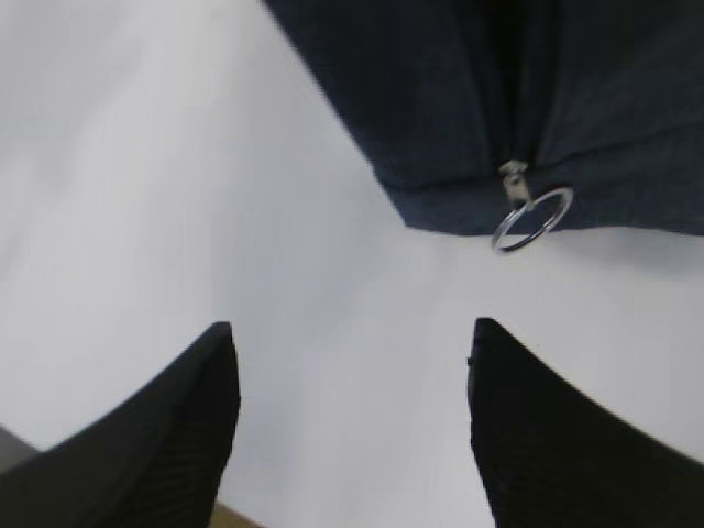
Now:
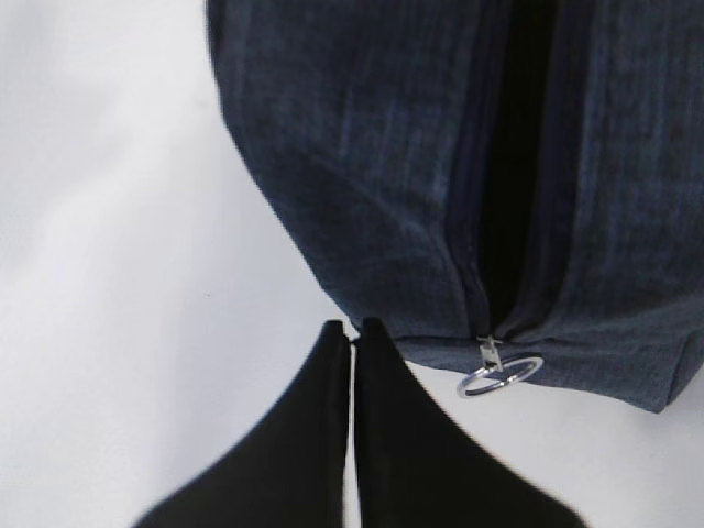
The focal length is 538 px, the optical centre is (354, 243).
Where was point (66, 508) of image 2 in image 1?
hidden
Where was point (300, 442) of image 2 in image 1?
on the gripper
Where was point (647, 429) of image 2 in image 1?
[667, 255]
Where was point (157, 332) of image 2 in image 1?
[197, 246]
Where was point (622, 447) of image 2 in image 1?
[643, 276]
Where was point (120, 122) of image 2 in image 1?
[137, 60]
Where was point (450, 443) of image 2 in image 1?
on the gripper
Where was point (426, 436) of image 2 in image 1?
on the gripper
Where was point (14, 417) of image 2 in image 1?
[85, 339]
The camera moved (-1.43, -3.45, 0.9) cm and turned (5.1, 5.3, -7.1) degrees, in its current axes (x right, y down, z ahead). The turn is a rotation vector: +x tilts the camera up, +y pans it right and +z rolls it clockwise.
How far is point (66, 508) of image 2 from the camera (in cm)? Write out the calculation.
Same point in image 1: hidden, so can't triangulate
Estimated depth ≈ 28.9 cm
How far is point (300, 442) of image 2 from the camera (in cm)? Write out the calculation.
Same point in image 1: it moves with the camera, so can't triangulate
Estimated depth ≈ 7.4 cm
